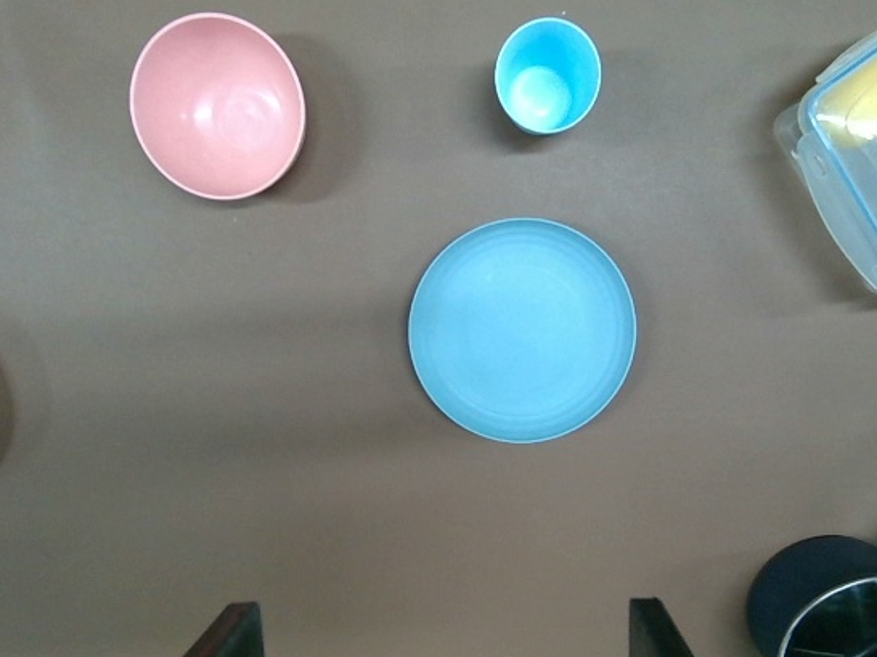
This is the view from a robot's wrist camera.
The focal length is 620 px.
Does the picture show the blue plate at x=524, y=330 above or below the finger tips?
above
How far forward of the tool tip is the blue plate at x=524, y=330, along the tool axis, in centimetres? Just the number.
40.5
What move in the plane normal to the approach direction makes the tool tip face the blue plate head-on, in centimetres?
right: 4.6 and up: 6.0
